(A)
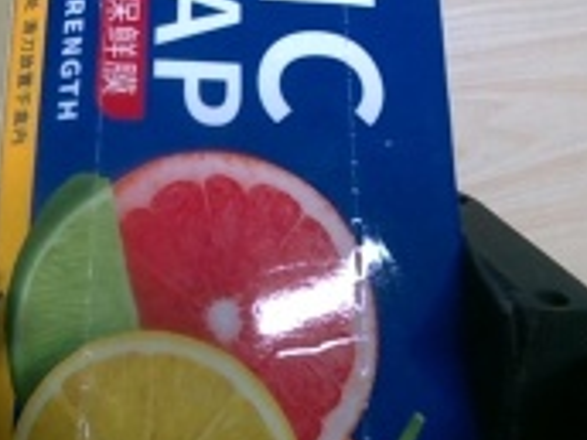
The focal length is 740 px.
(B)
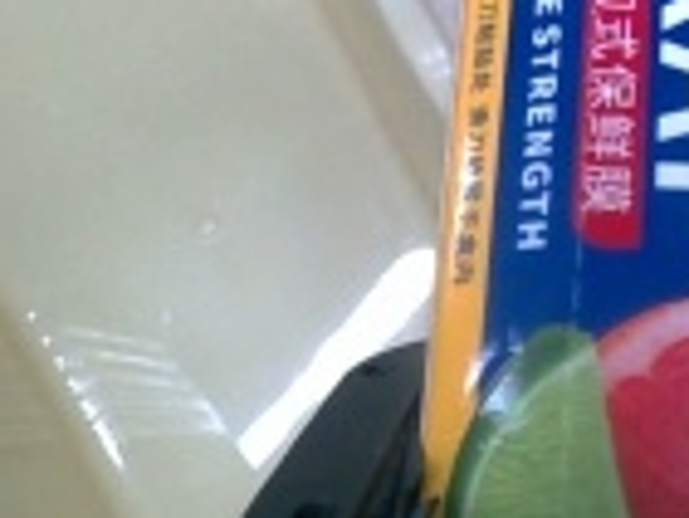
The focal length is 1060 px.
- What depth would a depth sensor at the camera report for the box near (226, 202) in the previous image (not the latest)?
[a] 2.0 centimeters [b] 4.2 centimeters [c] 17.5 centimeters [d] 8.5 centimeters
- [d]
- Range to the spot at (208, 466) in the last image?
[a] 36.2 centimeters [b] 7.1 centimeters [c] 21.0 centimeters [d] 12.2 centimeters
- [a]
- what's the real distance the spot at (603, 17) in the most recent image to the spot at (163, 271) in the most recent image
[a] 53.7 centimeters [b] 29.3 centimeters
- [b]
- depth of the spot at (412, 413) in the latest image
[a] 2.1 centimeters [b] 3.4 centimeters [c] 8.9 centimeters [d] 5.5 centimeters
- [c]
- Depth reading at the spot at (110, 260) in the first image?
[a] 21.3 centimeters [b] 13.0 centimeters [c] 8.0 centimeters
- [c]
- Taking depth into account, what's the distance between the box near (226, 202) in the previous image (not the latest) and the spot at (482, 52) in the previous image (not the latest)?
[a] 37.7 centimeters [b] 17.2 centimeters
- [a]
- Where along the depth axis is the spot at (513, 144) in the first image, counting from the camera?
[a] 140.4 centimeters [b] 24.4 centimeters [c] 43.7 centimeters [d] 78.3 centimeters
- [c]
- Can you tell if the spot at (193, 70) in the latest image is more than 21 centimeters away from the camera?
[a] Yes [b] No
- [a]
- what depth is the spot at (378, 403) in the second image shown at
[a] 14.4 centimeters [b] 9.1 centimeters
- [b]
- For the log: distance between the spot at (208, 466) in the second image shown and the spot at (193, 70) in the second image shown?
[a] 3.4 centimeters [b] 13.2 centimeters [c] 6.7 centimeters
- [b]
